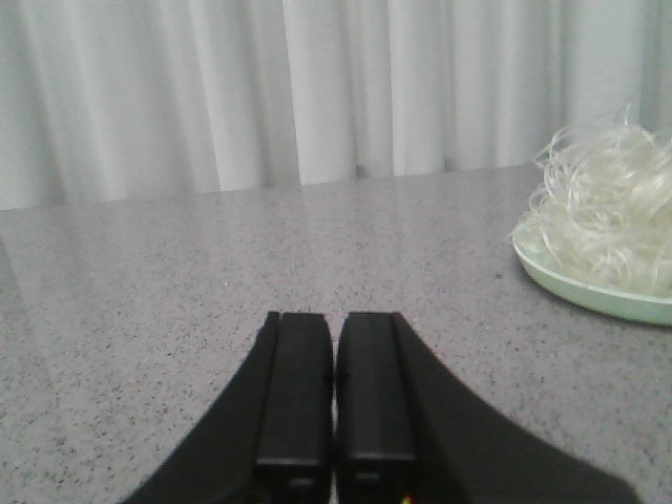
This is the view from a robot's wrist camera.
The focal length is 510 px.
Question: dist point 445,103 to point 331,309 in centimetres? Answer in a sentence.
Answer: As the crow flies, point 445,103 to point 331,309 is 44.2 cm.

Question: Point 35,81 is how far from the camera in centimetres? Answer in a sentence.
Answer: Point 35,81 lies at roughly 70.3 cm from the camera.

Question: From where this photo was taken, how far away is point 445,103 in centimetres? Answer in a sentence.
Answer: Point 445,103 appears at a camera distance of 70.8 cm.

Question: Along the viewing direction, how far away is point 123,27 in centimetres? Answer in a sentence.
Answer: The camera is separated from point 123,27 by 69.3 cm.

